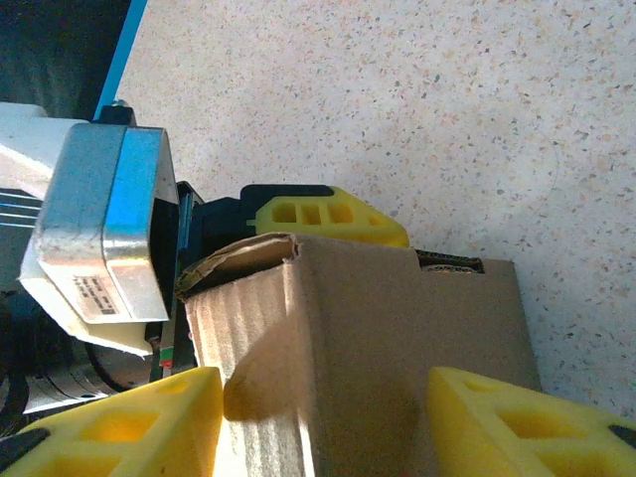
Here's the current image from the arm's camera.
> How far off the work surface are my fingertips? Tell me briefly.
I'd estimate 14.1 cm.
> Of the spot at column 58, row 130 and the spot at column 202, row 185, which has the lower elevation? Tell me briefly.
The spot at column 202, row 185 is lower.
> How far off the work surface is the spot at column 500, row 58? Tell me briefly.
It's 0.0 cm up.
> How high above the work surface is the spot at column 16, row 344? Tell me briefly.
It's 17.2 cm up.
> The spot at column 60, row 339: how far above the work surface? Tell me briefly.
It's 16.1 cm up.
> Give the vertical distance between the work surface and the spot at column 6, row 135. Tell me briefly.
Its height is 19.2 cm.
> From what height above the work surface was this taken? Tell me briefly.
It's 21.6 cm up.
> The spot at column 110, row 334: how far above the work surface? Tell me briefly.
Its height is 16.4 cm.
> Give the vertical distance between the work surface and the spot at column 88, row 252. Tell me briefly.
Its height is 18.4 cm.
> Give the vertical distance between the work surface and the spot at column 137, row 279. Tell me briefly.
It's 17.4 cm up.
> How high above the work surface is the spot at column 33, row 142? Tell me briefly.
It's 18.7 cm up.
